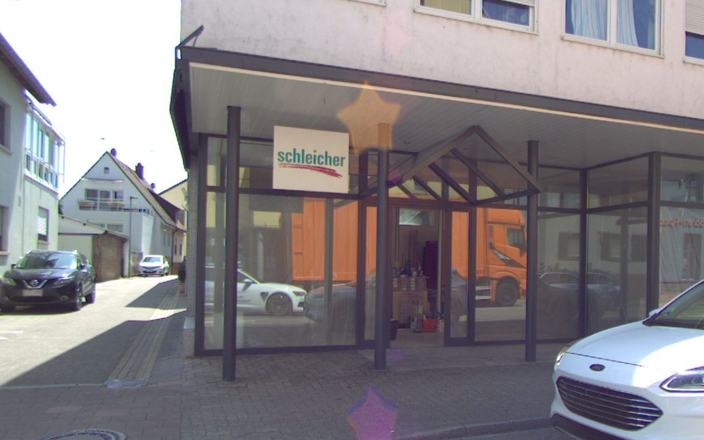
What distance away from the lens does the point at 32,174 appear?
20.6 meters

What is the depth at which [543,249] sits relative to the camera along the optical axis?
1068 cm

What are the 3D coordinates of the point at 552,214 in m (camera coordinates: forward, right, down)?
(10.56, 3.88, -0.11)

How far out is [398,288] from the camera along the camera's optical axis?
486 inches

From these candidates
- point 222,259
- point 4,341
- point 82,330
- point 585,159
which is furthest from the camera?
point 82,330

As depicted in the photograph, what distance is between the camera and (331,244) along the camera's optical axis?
9.20 m

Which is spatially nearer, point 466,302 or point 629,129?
point 629,129

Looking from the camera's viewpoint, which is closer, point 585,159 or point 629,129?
point 629,129

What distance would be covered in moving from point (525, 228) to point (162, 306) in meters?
11.3

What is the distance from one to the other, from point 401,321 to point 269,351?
4726mm

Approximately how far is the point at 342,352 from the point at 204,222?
2.82 meters

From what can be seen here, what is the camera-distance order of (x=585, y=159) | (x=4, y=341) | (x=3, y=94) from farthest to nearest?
(x=3, y=94) → (x=585, y=159) → (x=4, y=341)

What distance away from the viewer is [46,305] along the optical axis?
1529 centimetres

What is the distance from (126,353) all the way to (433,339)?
196 inches

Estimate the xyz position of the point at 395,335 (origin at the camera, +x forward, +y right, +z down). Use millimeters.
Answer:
(10342, 813, 2069)

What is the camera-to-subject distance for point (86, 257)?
3147 centimetres

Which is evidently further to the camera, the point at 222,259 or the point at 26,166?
the point at 26,166

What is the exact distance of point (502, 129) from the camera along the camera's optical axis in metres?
8.18

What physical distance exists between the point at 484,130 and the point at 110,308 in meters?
11.3

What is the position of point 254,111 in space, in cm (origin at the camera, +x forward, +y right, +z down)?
(770, -129, -138)

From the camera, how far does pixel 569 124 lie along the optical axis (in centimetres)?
777

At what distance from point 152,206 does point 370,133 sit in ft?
141

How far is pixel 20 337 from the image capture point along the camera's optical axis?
994 cm
